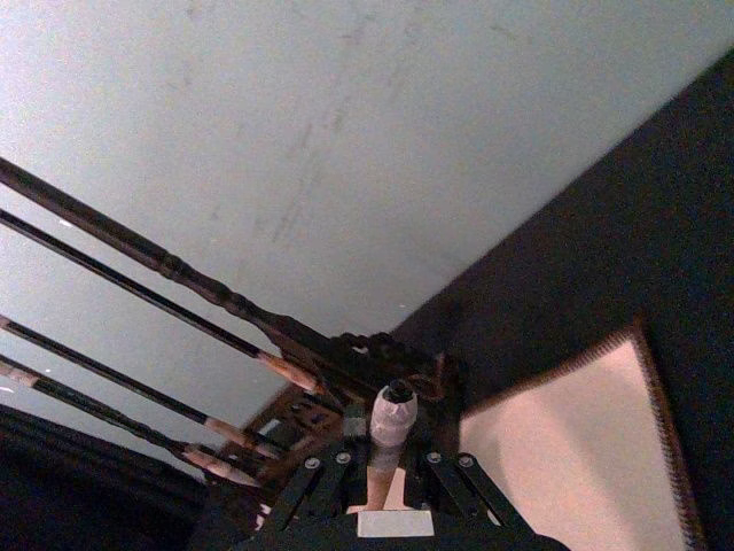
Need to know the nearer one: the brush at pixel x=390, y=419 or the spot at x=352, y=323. the brush at pixel x=390, y=419
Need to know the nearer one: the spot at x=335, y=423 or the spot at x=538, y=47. the spot at x=538, y=47
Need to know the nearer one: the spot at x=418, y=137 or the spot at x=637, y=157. the spot at x=637, y=157
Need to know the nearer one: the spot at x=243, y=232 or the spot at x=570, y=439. the spot at x=570, y=439
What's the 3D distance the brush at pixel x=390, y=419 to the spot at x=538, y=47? 25.1 cm
